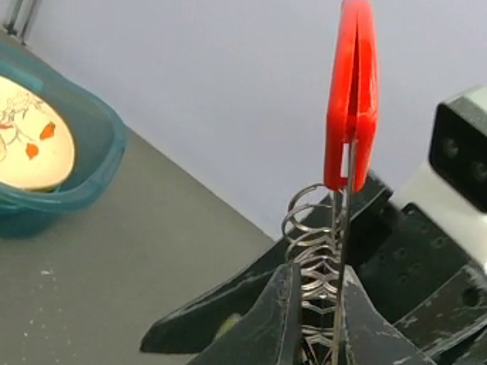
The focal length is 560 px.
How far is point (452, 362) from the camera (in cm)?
22.0
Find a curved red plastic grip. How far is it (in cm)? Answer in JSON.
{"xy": [352, 53], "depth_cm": 12.3}
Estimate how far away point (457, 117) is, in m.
0.228
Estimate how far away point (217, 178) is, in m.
0.890
